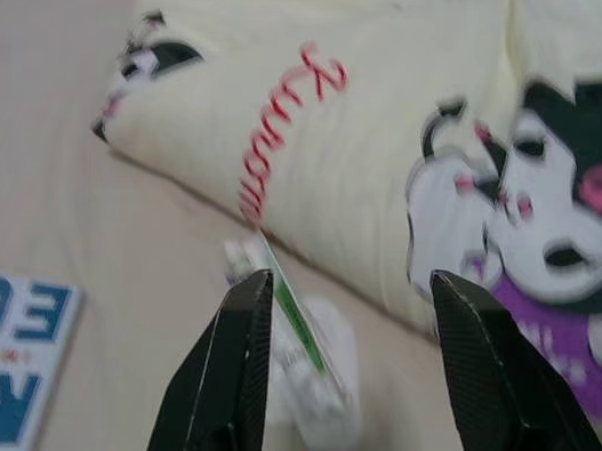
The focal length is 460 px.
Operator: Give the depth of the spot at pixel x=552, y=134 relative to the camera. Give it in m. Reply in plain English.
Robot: Looking through the camera, the spot at pixel x=552, y=134 is about 0.275 meters away.
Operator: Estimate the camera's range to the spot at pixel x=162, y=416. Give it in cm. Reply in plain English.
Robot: In camera coordinates, the spot at pixel x=162, y=416 has a depth of 7.2 centimeters.
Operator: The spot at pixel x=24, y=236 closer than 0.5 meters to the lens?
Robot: Yes.
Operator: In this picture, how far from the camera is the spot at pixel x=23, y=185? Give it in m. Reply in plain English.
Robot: The estimated depth of the spot at pixel x=23, y=185 from the camera is 0.417 meters.
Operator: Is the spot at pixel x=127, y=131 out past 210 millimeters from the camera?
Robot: Yes.
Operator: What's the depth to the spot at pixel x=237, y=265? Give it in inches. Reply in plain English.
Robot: In camera coordinates, the spot at pixel x=237, y=265 has a depth of 13.5 inches.
